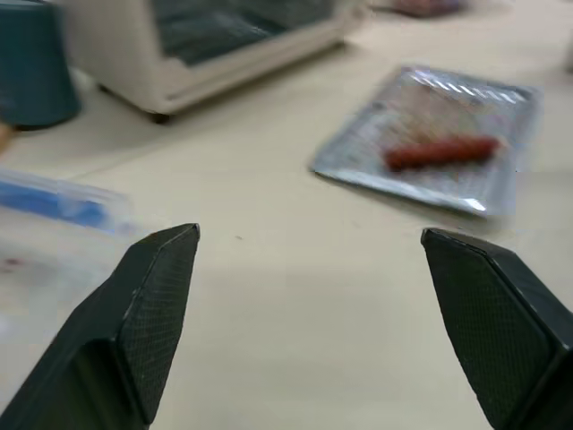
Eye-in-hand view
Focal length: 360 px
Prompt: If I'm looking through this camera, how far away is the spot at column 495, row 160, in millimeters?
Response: 265 mm

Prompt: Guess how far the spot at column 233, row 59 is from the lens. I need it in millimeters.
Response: 335 mm

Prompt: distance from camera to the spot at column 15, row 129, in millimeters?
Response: 326 mm

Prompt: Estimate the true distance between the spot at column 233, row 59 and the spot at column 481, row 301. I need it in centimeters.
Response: 32.4 cm

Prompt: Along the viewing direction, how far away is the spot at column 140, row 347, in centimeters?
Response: 6.3 cm

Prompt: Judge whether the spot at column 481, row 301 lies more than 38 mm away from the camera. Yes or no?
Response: Yes

